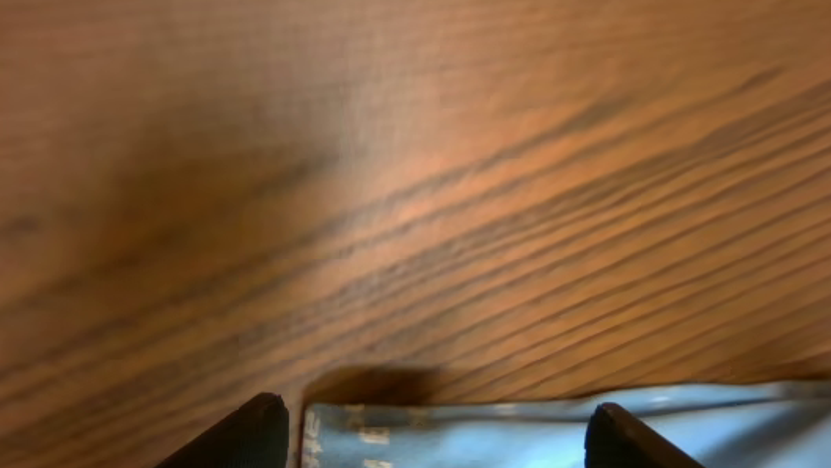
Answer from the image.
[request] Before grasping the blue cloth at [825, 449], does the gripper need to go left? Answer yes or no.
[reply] no
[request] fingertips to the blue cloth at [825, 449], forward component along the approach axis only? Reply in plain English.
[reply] Depth-wise, along the approach, the blue cloth at [825, 449] lies in front of the fingers by 86 mm.
